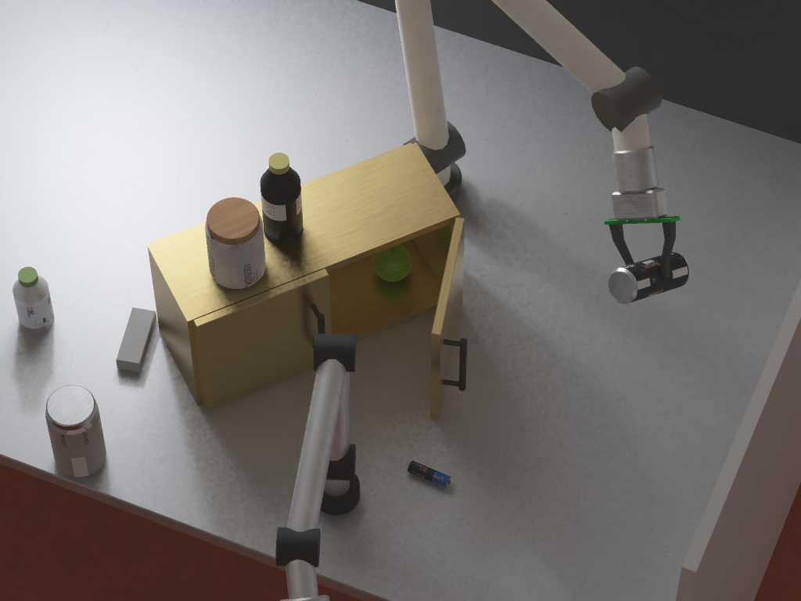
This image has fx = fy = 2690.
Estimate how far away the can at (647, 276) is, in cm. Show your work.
Physical size ≈ 5.1 cm
Opposite edges: (643, 261), (653, 294)
Size in pixels = √((653 − 643)² + (294 − 261)²) = 34 px
Depth = focal length × physical size ÷ size in pixels = 2690 × 5.1 ÷ 34 = 403.5 cm
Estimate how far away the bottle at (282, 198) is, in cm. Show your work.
Physical size ≈ 6.0 cm
Opposite edges: (261, 200), (301, 197)
Size in pixels = √((301 − 261)² + (200 − 197)²) = 40 px
Depth = focal length × physical size ÷ size in pixels = 2690 × 6.0 ÷ 40 = 403.5 cm
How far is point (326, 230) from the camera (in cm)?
402.8
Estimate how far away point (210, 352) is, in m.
4.000
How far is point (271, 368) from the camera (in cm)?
411.0
